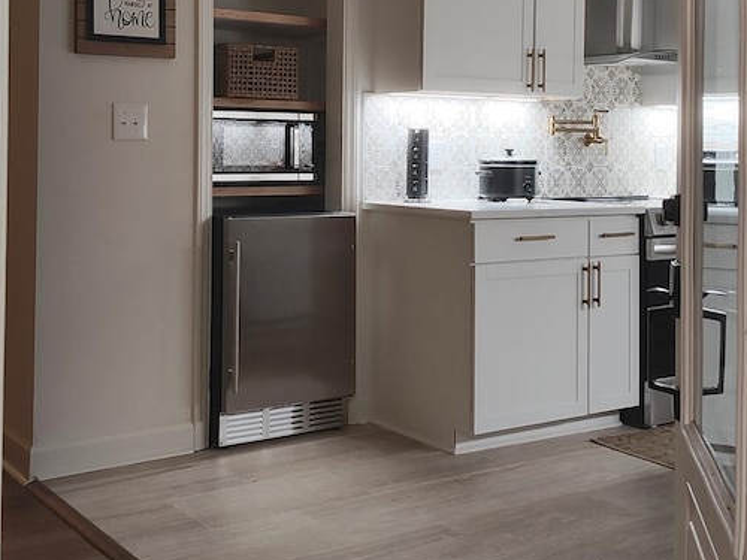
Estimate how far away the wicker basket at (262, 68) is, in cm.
444.1
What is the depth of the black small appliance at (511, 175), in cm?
485.2
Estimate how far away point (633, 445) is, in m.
4.312
